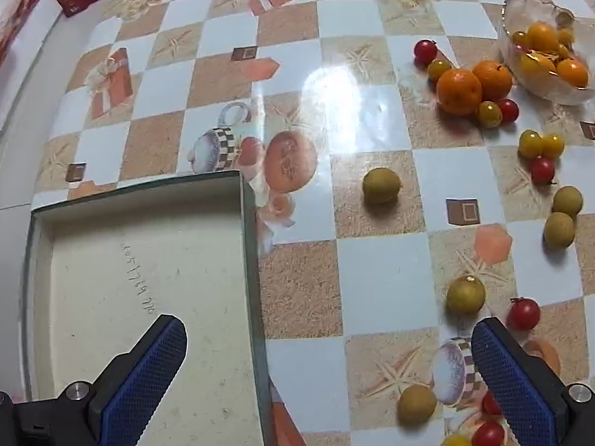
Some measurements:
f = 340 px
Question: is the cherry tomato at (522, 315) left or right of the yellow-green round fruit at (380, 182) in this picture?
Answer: right

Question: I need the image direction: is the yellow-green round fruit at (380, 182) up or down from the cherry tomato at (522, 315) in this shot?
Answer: up

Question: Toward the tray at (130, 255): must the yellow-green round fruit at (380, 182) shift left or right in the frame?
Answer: left

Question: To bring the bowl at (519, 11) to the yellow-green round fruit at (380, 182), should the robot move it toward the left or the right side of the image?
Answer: left

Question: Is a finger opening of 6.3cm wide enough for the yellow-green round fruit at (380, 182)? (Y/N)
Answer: Y

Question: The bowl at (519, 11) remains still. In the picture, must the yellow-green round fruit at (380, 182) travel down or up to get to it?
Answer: up

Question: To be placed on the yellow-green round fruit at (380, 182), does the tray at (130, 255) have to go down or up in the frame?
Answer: up

